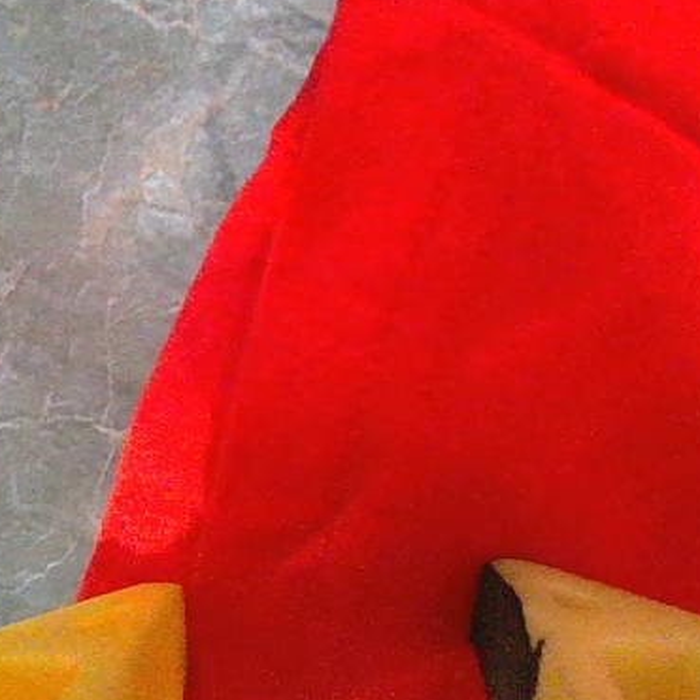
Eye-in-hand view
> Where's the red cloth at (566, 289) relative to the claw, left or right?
right
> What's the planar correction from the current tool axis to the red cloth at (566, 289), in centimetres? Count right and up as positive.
[2.7, 3.8]
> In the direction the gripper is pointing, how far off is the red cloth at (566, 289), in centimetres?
1.0
